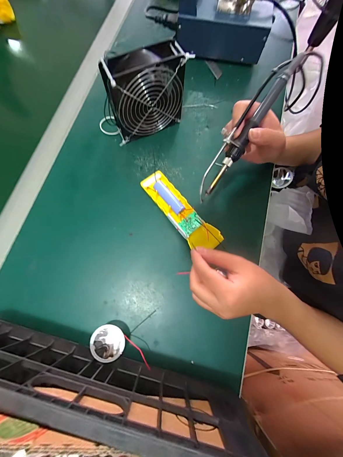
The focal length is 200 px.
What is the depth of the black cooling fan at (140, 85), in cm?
33.0
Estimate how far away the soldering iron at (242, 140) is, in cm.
25.1
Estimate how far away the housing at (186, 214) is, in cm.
32.6
